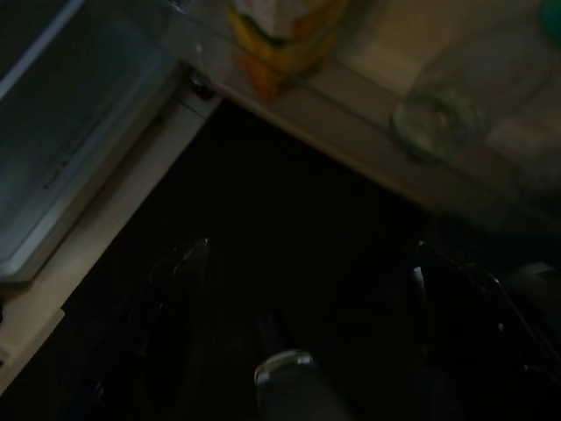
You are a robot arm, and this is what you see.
pixel (17, 296) distance from lens = 0.443 m
viewer distance to pixel (320, 217) = 0.468 m
pixel (274, 89) distance from lens = 0.252 m
pixel (267, 275) depth estimate = 0.459 m
depth reading for pixel (138, 237) = 0.456 m
pixel (114, 100) camera distance = 0.403 m
